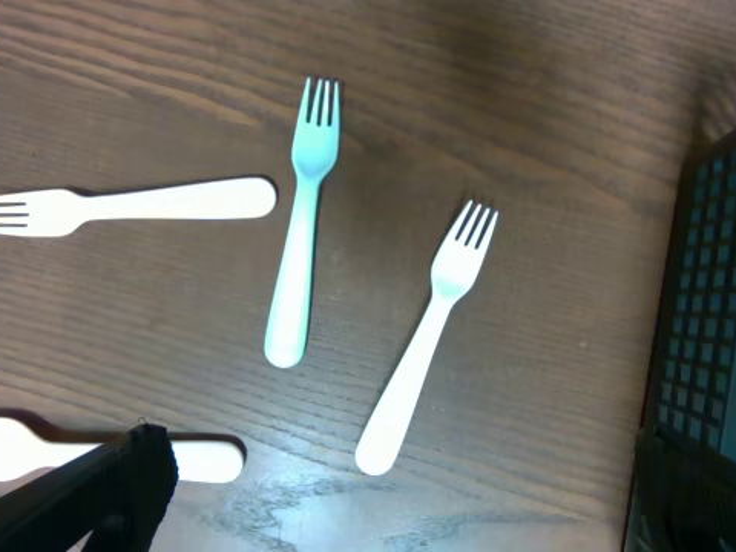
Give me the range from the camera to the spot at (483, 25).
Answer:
29.0 cm
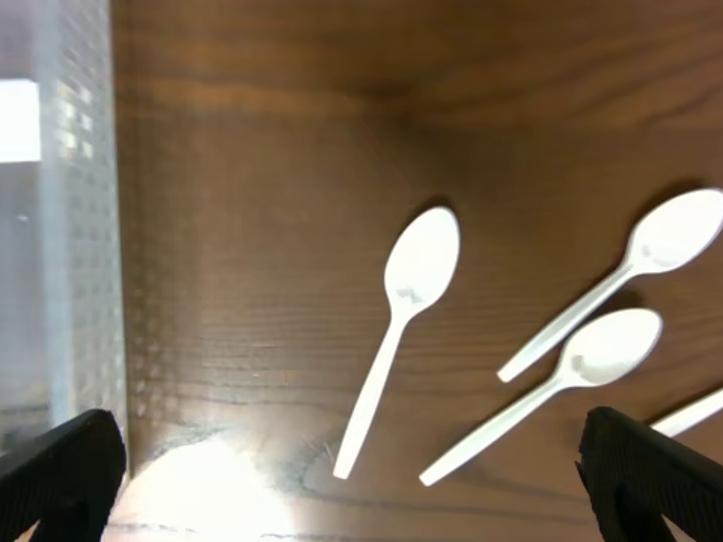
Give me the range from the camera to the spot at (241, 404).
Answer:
28.5 cm
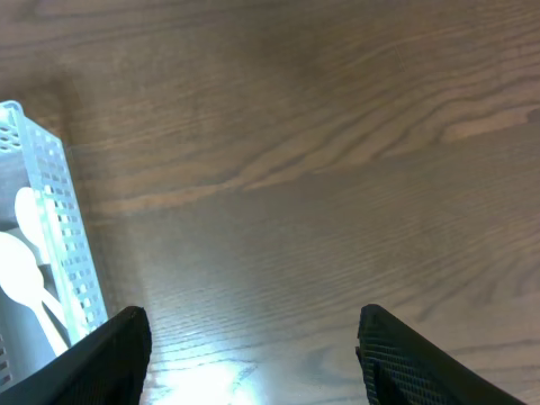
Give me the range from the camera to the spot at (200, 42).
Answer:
39.4 cm
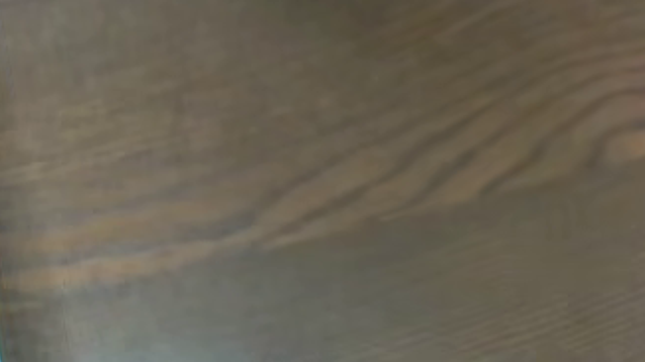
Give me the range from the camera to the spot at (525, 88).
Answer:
43.3 cm
